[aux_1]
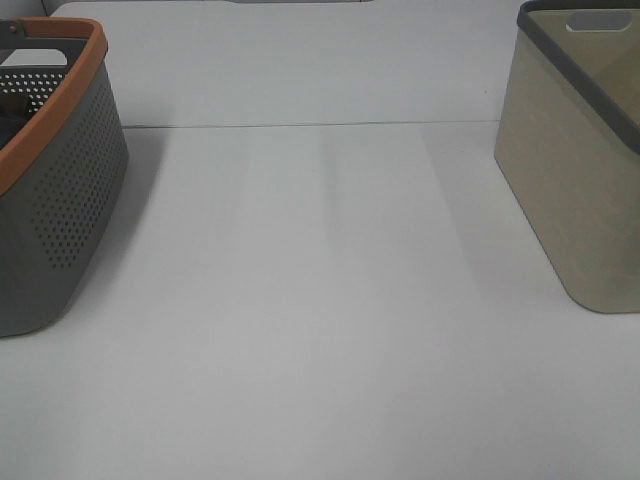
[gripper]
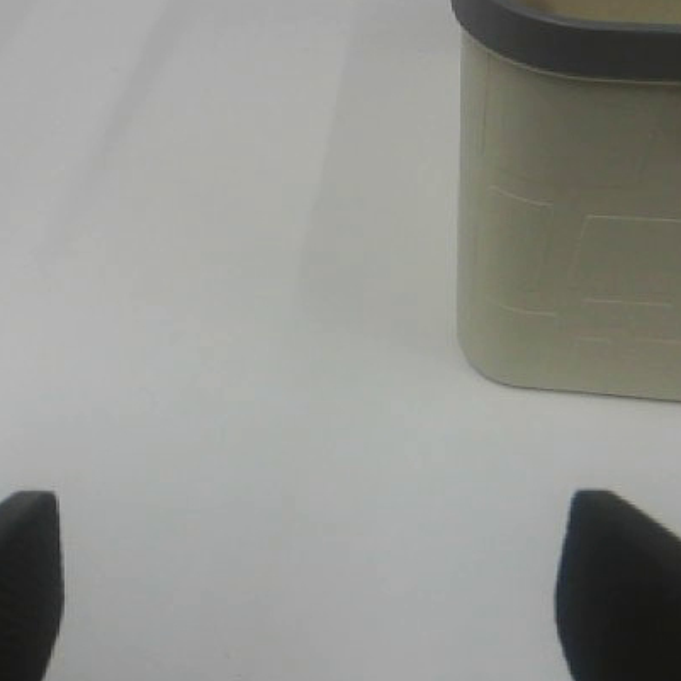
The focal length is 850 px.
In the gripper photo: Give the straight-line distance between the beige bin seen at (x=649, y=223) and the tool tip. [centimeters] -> 25.0 centimeters
